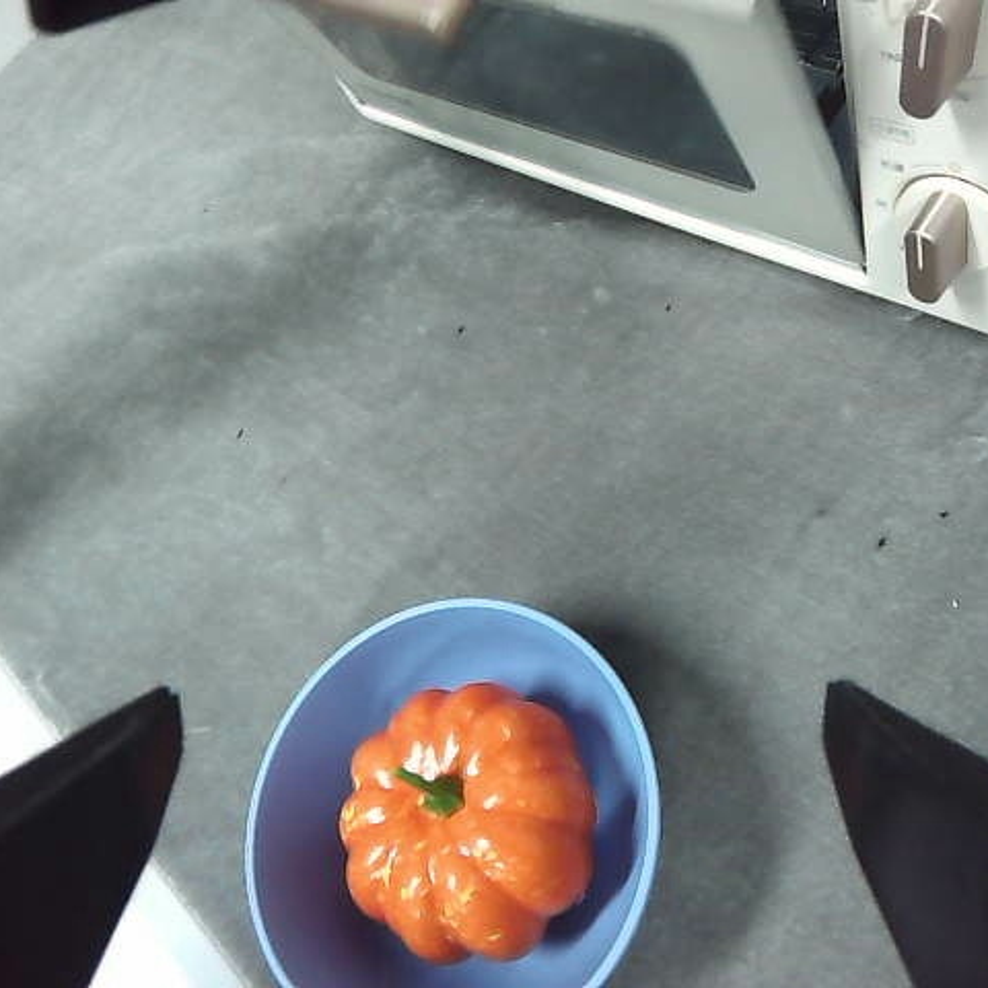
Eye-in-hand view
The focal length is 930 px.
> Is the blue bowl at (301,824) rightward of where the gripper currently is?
No
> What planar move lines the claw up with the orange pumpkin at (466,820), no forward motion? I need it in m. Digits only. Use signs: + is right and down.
-0.011, 0.116
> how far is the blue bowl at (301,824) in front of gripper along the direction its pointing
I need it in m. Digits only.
0.146
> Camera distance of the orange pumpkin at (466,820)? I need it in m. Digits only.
0.272
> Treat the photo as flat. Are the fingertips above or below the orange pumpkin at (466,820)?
Above
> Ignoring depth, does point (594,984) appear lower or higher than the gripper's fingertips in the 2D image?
Lower
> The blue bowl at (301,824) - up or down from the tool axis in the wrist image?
down
